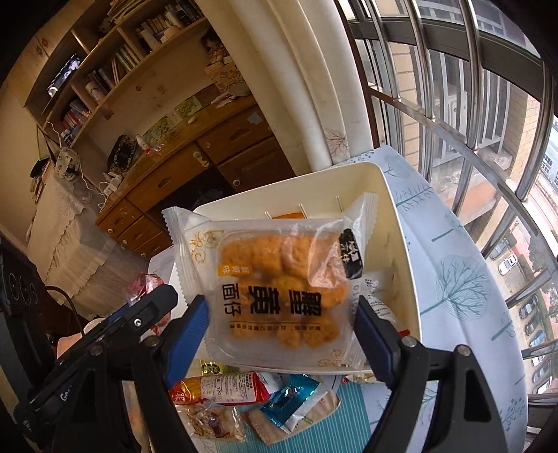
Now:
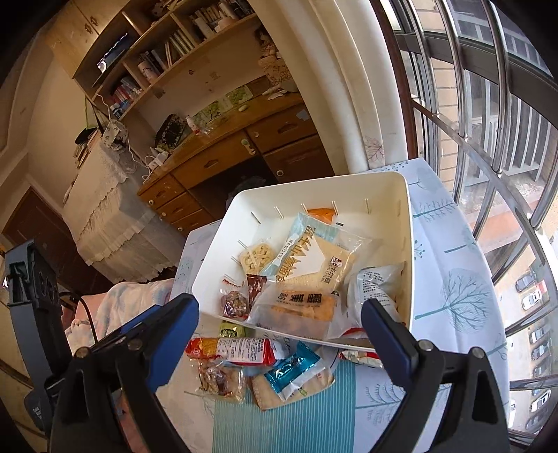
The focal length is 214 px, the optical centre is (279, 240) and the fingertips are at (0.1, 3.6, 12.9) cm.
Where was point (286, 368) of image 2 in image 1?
[284, 400]
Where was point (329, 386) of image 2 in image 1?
[335, 410]
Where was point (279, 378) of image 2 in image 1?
[278, 411]
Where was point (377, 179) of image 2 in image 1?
[347, 173]
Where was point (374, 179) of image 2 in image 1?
[344, 173]
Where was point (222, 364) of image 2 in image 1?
[211, 407]
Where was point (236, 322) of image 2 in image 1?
[216, 358]
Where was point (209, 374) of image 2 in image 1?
[199, 420]
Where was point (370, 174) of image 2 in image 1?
[338, 168]
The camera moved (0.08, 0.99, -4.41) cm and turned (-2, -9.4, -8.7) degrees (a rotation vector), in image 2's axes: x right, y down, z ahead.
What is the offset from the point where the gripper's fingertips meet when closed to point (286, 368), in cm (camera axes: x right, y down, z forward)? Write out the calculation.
Match in image 1: (284, 400)
Lens distortion: too large to triangulate
Depth ~ 24.3 cm
Right of the camera ~ 0.9 cm
Down from the camera ~ 16.8 cm
From the fingertips = (right, down, depth) - fingertips = (0.9, 16.8, 24.3) - (0.1, 3.6, 12.9) = (0.8, 13.2, 11.4) cm
Would the fingertips close on that exact spot? no
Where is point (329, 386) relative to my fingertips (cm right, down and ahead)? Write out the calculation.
Match in image 1: (335, 410)
Lens distortion: too large to triangulate
Depth ~ 23.3 cm
Right of the camera ~ 6.6 cm
Down from the camera ~ 19.8 cm
From the fingertips = (right, down, depth) - fingertips = (6.6, 19.8, 23.3) - (0.1, 3.6, 12.9) = (6.5, 16.2, 10.4) cm
Would the fingertips close on that exact spot? no
